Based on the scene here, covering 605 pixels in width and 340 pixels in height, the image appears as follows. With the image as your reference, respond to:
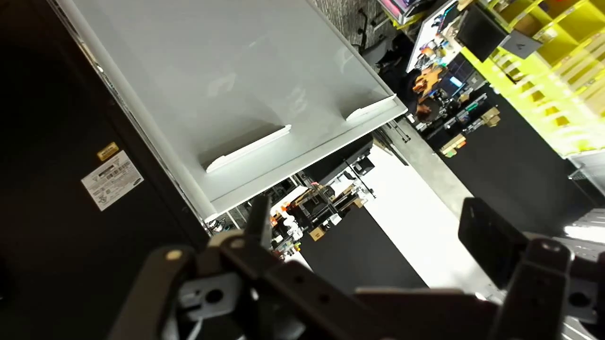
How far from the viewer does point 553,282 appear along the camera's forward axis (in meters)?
0.09

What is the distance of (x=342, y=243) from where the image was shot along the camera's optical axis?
19.928 ft

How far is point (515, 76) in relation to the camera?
10.482 ft

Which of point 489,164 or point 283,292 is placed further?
point 489,164

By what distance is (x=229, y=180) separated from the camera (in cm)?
106.4

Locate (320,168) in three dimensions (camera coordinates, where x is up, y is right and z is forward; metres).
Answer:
(0.026, 0.254, 5.029)

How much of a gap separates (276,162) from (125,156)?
593 mm

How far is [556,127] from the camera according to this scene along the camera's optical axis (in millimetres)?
3041

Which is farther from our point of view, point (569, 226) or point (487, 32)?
point (569, 226)

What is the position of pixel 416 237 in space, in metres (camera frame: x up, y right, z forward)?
(-1.208, 2.022, 6.183)

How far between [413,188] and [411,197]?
0.580ft

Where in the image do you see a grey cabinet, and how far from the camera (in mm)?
(227, 70), 1295 mm

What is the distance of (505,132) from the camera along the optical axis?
617.5cm

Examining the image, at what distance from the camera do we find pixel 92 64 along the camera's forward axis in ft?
2.21

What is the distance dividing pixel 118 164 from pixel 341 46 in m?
1.33

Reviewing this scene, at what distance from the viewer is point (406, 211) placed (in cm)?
628.2

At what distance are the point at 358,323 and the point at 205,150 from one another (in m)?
1.06

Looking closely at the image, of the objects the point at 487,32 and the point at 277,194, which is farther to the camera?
the point at 277,194
